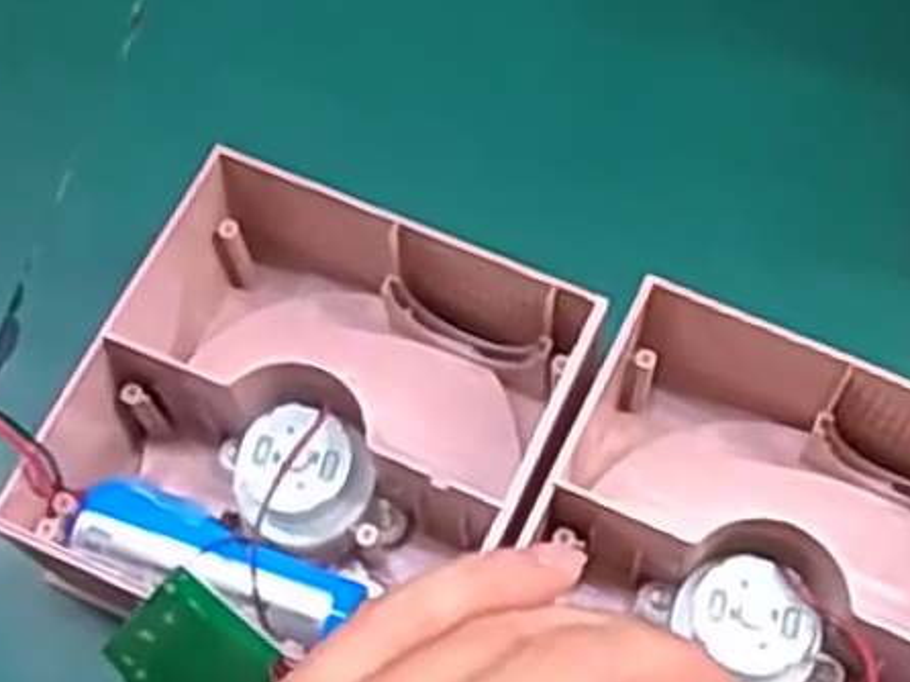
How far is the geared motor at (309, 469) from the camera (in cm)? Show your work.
Edges: (302, 403), (304, 556)
Real size ~ 3.4 cm
Apparent size = sqrt((304 - 302)**2 + (556 - 403)**2) = 153 px
Focal length ~ 1400 px
Depth = focal length * real size / apparent size = 1400 * 3.4 / 153 = 31.1 cm
